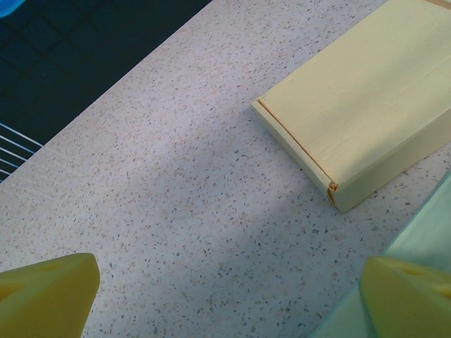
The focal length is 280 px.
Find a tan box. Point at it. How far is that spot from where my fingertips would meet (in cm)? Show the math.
Where the fingertips would meet: pixel (229, 269), depth ≈ 9.3 cm
Tan box: pixel (362, 112), depth ≈ 18.6 cm
Ahead = object depth - fingertip depth = 18.6 - 9.3 = 9.3 cm
Right of the fingertips ≈ 9.2 cm
Down from the fingertips ≈ -7.3 cm
Straight-line distance = √(ahead² + right² + down²) = √(9.3² + 9.2² + (-7.3)²) = 15.0 cm
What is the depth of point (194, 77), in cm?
34.7
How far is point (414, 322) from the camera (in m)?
0.068
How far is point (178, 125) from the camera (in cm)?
32.0
